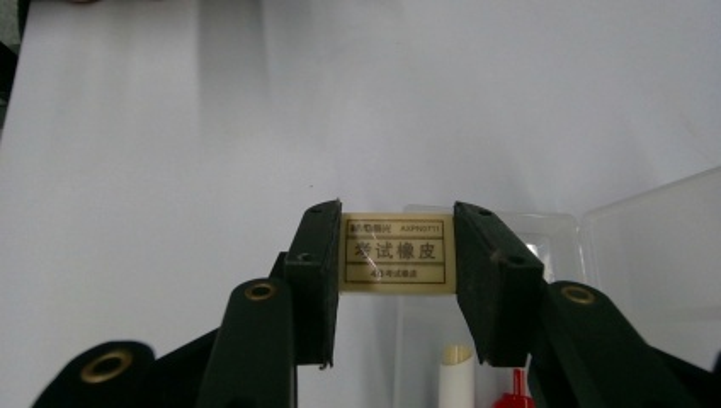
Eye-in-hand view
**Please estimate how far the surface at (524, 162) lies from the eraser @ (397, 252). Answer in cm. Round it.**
13

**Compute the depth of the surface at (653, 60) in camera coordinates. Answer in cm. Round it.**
21

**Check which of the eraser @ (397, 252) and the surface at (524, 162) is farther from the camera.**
surface at (524, 162)

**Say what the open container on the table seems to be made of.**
It seems to be made of clear plastic.

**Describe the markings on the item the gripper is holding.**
It has dark Chinese characters printed inside a dark rectangular border split by lines.

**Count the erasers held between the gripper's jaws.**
There is one eraser between the jaws.

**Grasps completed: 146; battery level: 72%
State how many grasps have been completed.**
146 grasps

